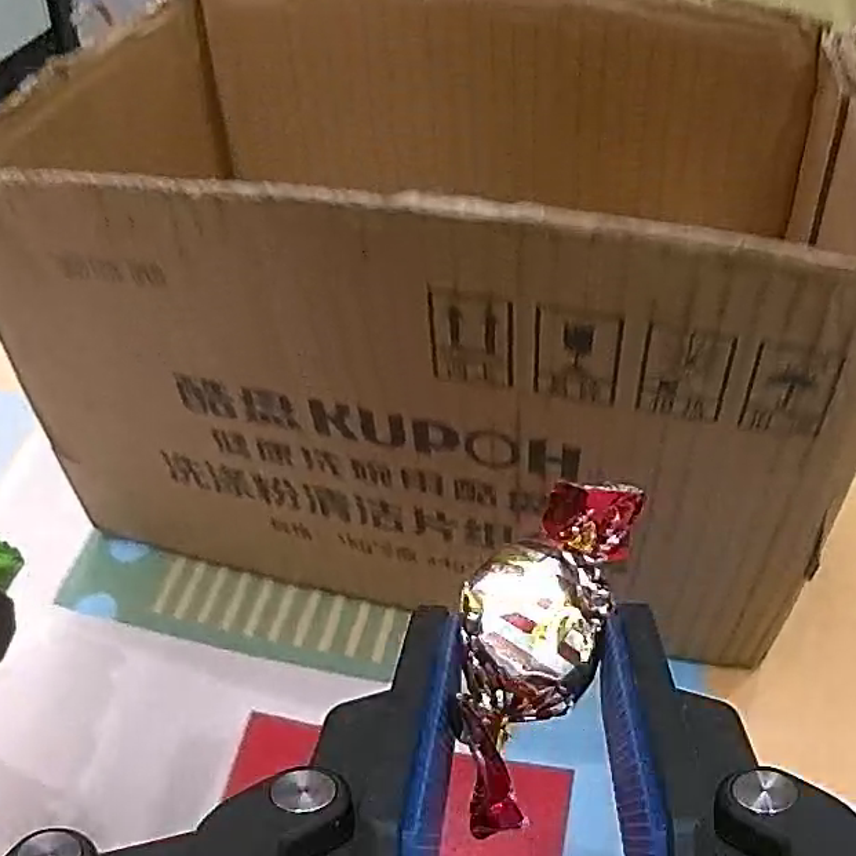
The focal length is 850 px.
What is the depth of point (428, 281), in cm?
17.0
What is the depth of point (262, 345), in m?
0.19
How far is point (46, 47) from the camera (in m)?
1.48
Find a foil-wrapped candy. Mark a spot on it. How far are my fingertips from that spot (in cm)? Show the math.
Where the fingertips would meet: at (536, 635), depth ≈ 12.9 cm
Foil-wrapped candy: at (535, 605), depth ≈ 11.8 cm
Ahead = object depth - fingertip depth = 11.8 - 12.9 = -1.1 cm
Right of the fingertips ≈ 0.0 cm
Down from the fingertips ≈ -0.8 cm
Distance = √(ahead² + right² + down²) = √((-1.1)² + 0.0² + (-0.8)²) = 1.4 cm
